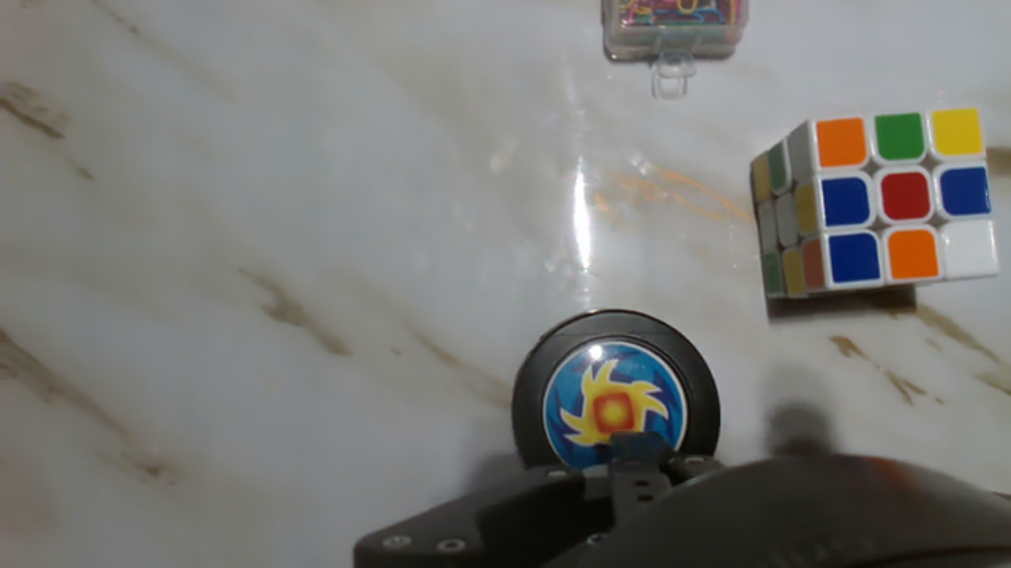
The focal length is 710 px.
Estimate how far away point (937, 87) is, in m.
0.28
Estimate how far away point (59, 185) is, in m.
0.29
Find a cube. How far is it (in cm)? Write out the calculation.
Pixel: (967, 235)
Edge pixels: (965, 221), (972, 276)
Size in pixels = sqrt((972 - 965)^2 + (276 - 221)^2) = 55 px
Physical size: about 1.7 cm
Distance = focal length * physical size / size in pixels = 710 * 1.7 / 55 = 21.9 cm
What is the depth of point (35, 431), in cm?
28.6
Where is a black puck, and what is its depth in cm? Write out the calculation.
Pixel: (616, 377)
Edge pixels: (514, 397), (711, 377)
Size in pixels = sqrt((711 - 514)^2 + (397 - 377)^2) = 198 px
Physical size: about 6.9 cm
Distance = focal length * physical size / size in pixels = 710 * 6.9 / 198 = 24.7 cm
